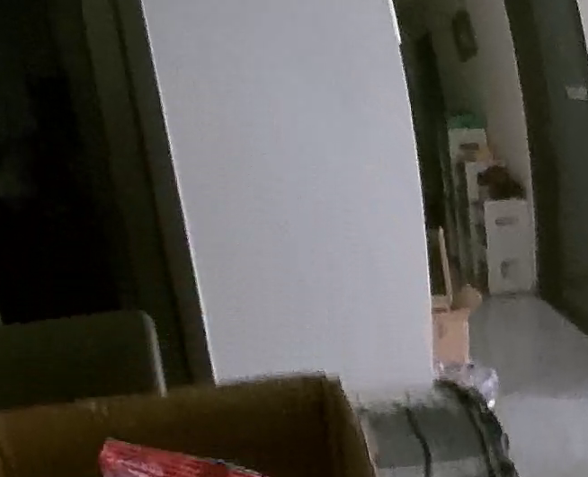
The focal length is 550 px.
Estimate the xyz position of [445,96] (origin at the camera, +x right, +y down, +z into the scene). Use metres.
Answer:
(1.207, -1.163, 4.215)

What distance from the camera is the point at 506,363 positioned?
2367mm

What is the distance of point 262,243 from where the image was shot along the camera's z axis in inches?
54.58

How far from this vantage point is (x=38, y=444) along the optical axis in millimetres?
312

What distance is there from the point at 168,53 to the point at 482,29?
2965 millimetres

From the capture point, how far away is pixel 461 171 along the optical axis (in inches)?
146.60

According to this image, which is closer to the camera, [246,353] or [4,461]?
[4,461]

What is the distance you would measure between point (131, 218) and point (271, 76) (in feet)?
1.888

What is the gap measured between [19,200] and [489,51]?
3183 millimetres

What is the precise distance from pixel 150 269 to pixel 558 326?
87.66 inches

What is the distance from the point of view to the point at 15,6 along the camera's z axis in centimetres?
145.8

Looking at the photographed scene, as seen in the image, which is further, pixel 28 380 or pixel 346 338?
pixel 346 338

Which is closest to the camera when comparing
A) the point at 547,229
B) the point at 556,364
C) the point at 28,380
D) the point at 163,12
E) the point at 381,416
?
the point at 381,416

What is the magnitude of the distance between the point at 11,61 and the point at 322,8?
0.915 m

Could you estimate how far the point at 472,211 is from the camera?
3581mm

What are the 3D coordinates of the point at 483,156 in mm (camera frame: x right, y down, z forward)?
(1340, -632, 3779)

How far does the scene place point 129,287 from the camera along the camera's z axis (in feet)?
5.234

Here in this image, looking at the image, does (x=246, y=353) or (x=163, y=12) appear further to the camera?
(x=246, y=353)

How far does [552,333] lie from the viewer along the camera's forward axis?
104.66 inches

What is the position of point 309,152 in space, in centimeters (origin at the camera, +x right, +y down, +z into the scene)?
(4.2, -21.2, 135.1)

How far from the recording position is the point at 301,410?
1.063ft

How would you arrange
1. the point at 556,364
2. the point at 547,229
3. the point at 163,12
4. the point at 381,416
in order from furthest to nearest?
the point at 547,229, the point at 556,364, the point at 163,12, the point at 381,416

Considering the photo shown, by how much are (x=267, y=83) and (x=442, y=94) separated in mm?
3245
